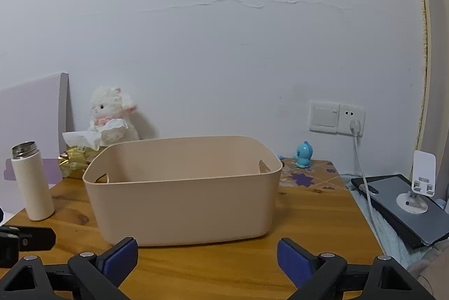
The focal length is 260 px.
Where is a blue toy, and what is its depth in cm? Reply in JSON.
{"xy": [304, 153], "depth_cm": 63.5}
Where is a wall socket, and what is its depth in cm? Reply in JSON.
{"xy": [348, 112], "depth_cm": 64.1}
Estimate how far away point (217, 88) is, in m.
0.68
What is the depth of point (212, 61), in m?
0.65
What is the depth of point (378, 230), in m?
0.49
